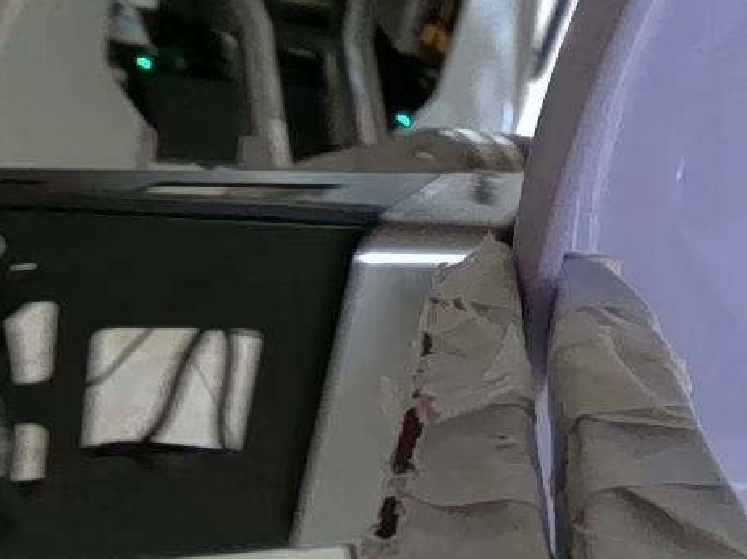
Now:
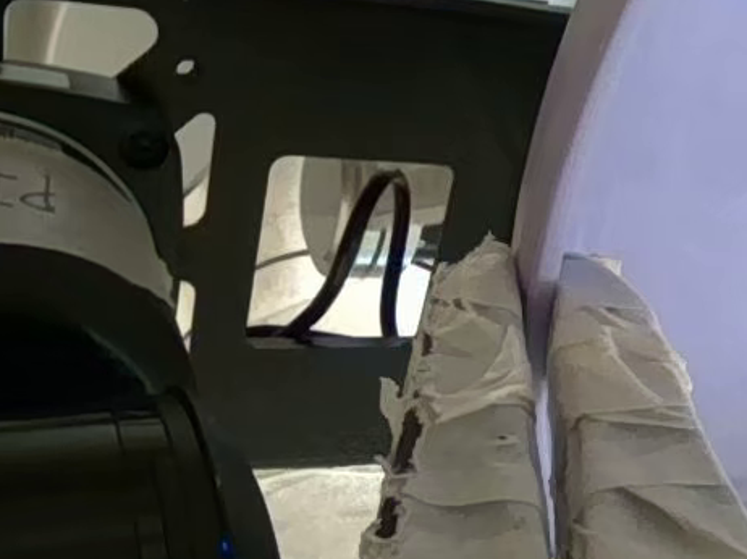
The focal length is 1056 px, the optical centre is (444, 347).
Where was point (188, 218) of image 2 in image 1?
[30, 379]
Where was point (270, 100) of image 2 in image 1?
[104, 287]
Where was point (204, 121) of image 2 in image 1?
[44, 307]
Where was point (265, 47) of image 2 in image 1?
[93, 249]
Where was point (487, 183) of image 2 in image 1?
[288, 339]
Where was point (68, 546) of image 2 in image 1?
out of view
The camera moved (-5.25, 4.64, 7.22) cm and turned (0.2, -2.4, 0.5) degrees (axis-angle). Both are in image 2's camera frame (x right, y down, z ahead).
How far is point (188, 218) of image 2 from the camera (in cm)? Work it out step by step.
Same point in image 1: (30, 379)
Lens distortion: small
Without the rotation = (30, 379) rotated by (-0.2, 2.4, -0.5) degrees = (80, 386)
Parallax in y = 386 - 218 = 168 px
Pixels from centre = 386 - 347 = 39 px
Depth = (focal length * move down - pixels from centre * move ahead) / parallax = (1056 * 4.64 - 39 * 7.22) / 168 = (4899.84 - 281.58) / 168 = 4618.26 / 168 = 27.5 cm
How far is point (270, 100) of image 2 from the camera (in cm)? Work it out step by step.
Same point in image 1: (104, 287)
Lens distortion: small
Without the rotation = (104, 287) rotated by (-0.2, 2.4, -0.5) degrees = (152, 294)
Parallax in y = 294 - 100 = 194 px
Pixels from centre = 294 - 347 = -53 px
Depth = (focal length * move down - pixels from centre * move ahead) / parallax = (1056 * 4.64 - (-53) * 7.22) / 194 = (4899.84 - (-382.66)) / 194 = 5282.5 / 194 = 27.2 cm
